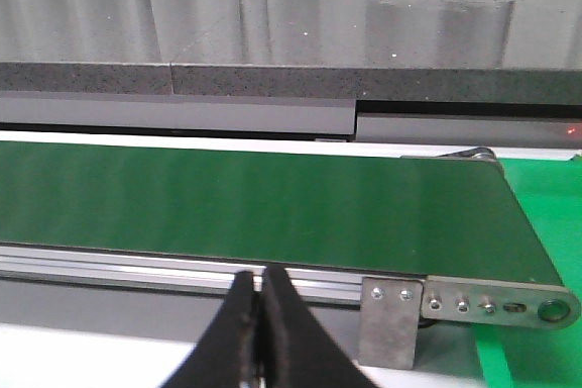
Q1. If the camera had to dodge the metal bracket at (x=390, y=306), which way should it dodge, right or left?
a. left b. right
A1. a

Q2. Suppose the arm on whichever side of the frame is closer handles the metal bracket. Is that the right-side arm?
a. yes b. no
A2. a

